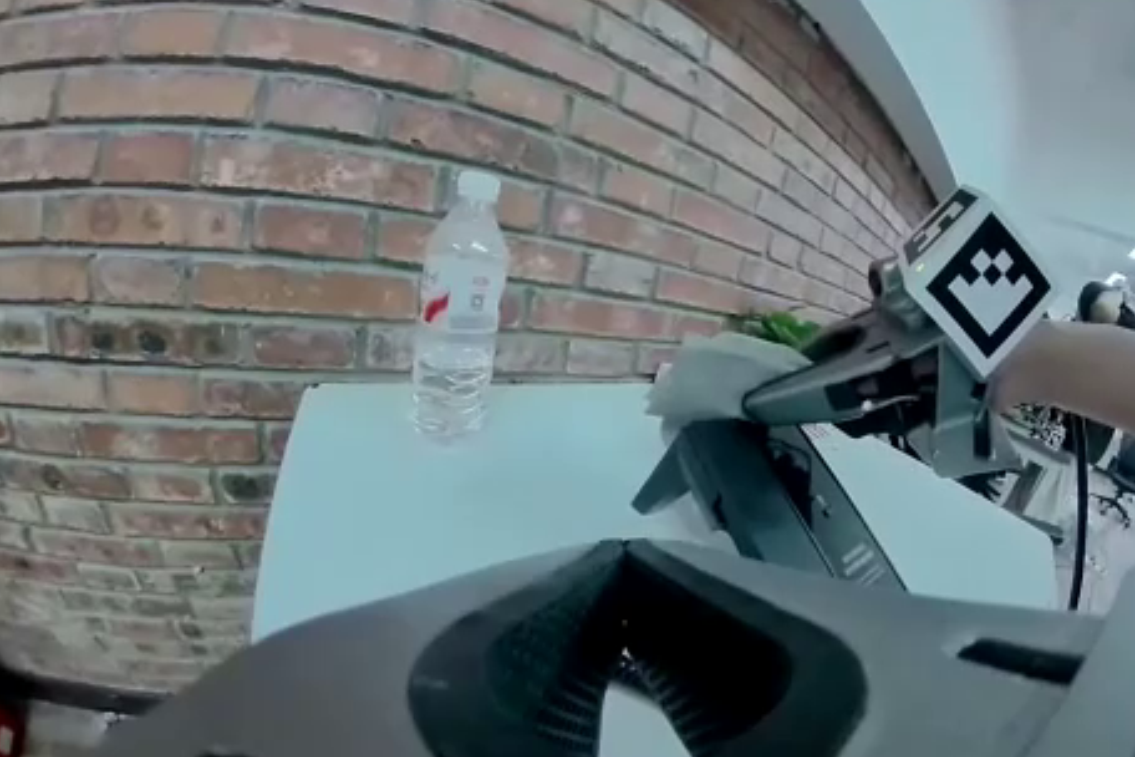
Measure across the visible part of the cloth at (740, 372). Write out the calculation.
True span: about 11.4 cm
Endpoints: (647, 398), (800, 356)
Apparent span = sqrt((800 - 647)^2 + (398 - 356)^2) = 159 px
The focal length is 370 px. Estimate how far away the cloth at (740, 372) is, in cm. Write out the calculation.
Depth = focal length * true span / apparent span = 370 * 11.4 / 159 = 26.5 cm
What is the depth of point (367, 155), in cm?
29.7
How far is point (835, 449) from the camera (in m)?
0.507
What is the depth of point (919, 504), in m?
0.395
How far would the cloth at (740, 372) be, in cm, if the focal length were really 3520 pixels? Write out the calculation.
Depth = focal length * true span / apparent span = 3520 * 11.4 / 159 = 252.4 cm
